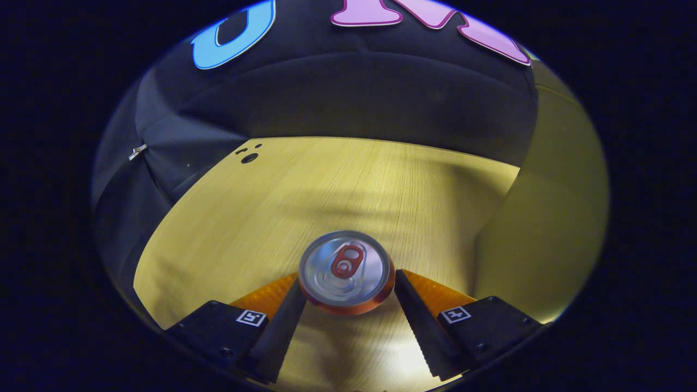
<question>Report the point-to-point distance between the spot at (349, 190) and the spot at (482, 196). [inches]</question>
<answer>9.5 inches</answer>
<question>Report the point-to-point distance between the spot at (317, 165) and the spot at (221, 263). [inches]</question>
<answer>11.1 inches</answer>
<question>Report the point-to-point distance between the spot at (447, 108) and the spot at (474, 214). [inches]</question>
<answer>9.2 inches</answer>
<question>Camera distance of the spot at (474, 214)? [inches]</question>
<answer>8.8 inches</answer>
<question>Is the gap between the camera and the spot at (482, 196) smaller than 6 inches? Yes or no?</question>
<answer>No</answer>
<question>Can you tell how far the spot at (298, 208) is from the camera? [inches]</question>
<answer>10.8 inches</answer>
<question>What's the z-distance of the spot at (349, 190) from the camera? [inches]</question>
<answer>11.5 inches</answer>
